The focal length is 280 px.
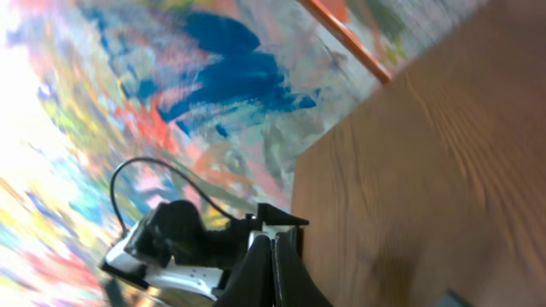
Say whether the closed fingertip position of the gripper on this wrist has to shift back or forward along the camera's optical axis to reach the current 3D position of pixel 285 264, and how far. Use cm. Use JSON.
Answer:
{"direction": "back", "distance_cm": 2.3}

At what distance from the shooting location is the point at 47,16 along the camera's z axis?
881 mm

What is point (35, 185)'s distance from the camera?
1425 mm

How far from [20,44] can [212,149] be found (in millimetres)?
750

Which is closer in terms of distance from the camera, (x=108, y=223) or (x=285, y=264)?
(x=285, y=264)

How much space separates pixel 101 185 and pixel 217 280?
3.677ft

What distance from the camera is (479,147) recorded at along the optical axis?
0.45 metres

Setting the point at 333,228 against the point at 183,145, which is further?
the point at 183,145

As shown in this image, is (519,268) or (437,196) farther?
(437,196)

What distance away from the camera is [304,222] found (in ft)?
1.46

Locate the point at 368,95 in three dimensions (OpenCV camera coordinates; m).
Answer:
(0.305, -0.175, 0.857)

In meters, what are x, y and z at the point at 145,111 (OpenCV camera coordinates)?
(-0.478, -0.157, 1.054)

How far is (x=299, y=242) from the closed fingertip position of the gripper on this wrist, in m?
0.65

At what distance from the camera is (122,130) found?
1126 millimetres

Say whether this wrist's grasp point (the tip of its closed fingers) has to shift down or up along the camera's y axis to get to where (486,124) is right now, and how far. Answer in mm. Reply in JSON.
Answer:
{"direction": "up", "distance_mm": 81}

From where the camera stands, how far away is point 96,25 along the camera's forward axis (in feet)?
2.88

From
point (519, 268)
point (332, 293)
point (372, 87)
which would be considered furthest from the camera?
point (372, 87)

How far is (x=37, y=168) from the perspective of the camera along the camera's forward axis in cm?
133.6

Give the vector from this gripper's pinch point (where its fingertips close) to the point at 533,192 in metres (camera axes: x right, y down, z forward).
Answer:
(0.334, 0.016, 0.254)

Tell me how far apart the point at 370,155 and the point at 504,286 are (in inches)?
14.94

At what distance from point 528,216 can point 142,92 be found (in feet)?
3.51

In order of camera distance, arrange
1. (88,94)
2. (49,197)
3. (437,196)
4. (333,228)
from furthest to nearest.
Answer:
(49,197), (88,94), (333,228), (437,196)

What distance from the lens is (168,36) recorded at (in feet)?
2.83

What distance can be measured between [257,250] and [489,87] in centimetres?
59.5

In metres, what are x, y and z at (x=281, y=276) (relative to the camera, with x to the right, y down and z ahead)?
(0.003, 0.030, 0.068)

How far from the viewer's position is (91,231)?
1.64 m

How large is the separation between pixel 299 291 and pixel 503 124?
0.53m
